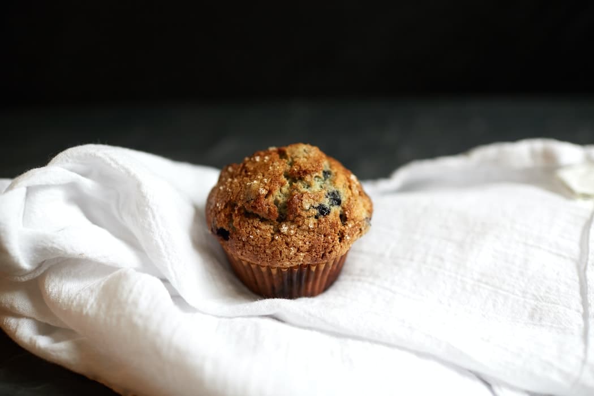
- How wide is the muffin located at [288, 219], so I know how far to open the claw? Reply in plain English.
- The true width of the muffin located at [288, 219] is 3.1 in.
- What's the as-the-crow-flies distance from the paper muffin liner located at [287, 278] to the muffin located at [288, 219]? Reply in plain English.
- The direct distance between the paper muffin liner located at [287, 278] and the muffin located at [288, 219] works out to 1.3 in.
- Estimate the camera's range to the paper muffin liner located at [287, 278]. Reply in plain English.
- Relative to the camera, the paper muffin liner located at [287, 278] sits at a depth of 14.2 in.
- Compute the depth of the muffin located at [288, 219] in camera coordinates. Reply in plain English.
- The scene depth at the muffin located at [288, 219] is 13.6 in.
